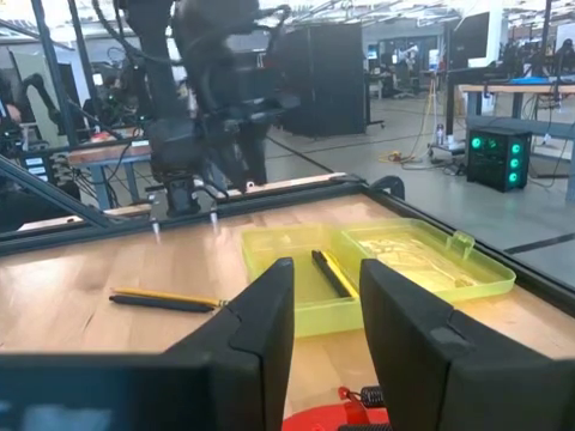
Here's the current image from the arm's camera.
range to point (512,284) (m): 0.416
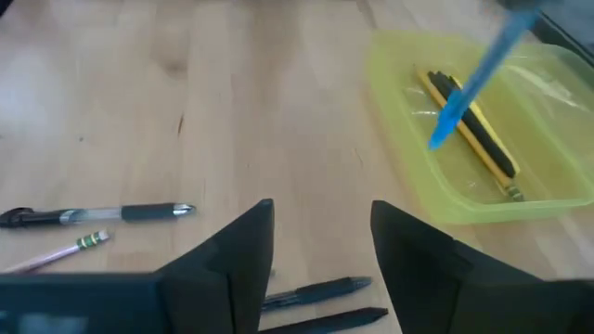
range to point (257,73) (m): 0.336
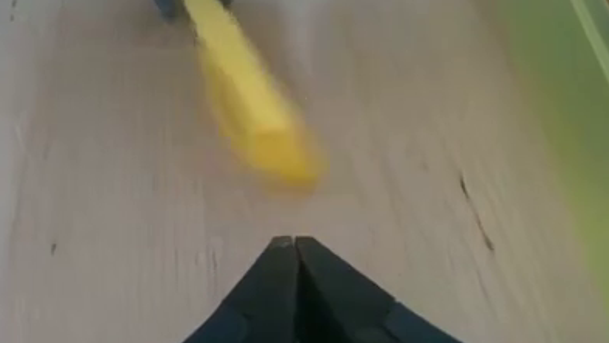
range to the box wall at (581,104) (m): 0.146
